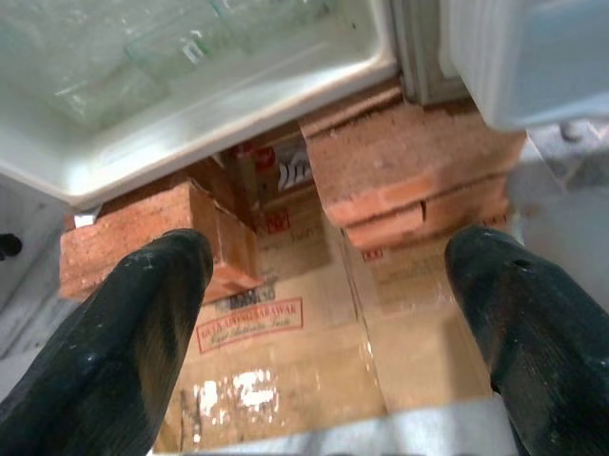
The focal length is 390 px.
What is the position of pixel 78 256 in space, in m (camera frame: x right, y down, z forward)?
(-0.295, 0.033, 0.491)

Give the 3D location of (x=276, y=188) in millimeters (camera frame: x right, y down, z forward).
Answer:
(-53, -72, 664)

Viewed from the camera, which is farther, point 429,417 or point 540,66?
point 429,417

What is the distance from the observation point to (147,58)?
41.7 cm

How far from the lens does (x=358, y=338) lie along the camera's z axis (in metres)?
0.541

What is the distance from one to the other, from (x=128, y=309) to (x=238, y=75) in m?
0.419

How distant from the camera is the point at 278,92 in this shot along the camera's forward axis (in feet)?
1.340

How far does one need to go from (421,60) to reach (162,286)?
0.312 meters

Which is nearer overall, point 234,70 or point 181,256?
point 181,256

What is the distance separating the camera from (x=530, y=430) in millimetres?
69

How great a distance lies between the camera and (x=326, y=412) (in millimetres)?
521

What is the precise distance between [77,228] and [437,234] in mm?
490

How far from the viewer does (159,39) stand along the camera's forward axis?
40.2 cm

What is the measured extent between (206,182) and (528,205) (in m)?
0.446

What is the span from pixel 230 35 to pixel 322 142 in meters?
0.156

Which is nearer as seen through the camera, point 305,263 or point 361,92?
point 361,92

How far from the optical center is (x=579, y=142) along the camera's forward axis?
21.10 inches

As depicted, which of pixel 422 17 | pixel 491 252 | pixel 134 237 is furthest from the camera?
pixel 134 237

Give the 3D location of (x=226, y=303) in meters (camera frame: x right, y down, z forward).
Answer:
(-0.130, 0.118, 0.619)

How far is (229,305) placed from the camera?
2.024 feet

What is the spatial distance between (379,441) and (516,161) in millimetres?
378

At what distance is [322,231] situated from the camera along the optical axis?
61.3 cm

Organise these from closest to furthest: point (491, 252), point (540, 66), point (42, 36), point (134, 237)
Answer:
point (491, 252)
point (540, 66)
point (42, 36)
point (134, 237)
